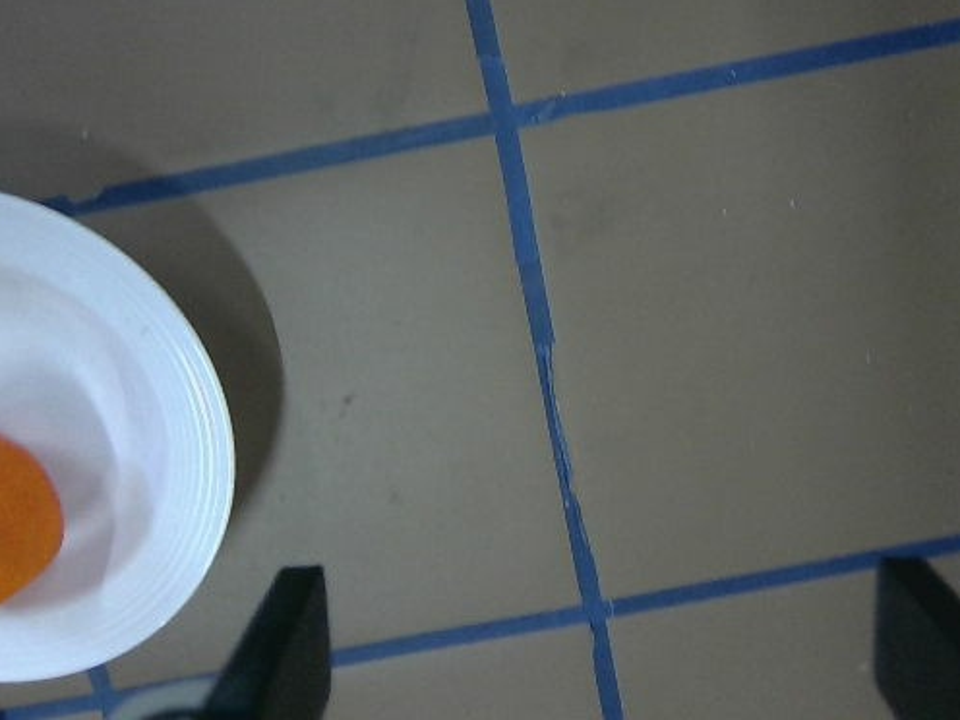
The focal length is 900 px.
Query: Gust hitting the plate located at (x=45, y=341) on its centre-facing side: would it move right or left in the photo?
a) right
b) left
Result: b
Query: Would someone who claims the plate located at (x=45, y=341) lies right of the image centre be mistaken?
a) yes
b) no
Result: a
